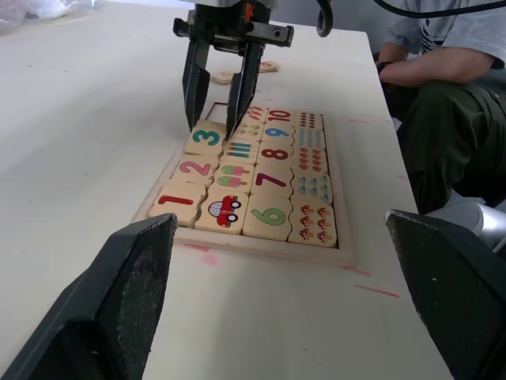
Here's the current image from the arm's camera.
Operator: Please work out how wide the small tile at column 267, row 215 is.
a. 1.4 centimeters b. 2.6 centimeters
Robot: b. 2.6 centimeters
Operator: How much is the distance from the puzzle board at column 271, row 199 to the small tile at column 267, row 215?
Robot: 1.6 centimeters
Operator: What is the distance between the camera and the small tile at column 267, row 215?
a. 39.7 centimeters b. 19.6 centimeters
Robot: b. 19.6 centimeters
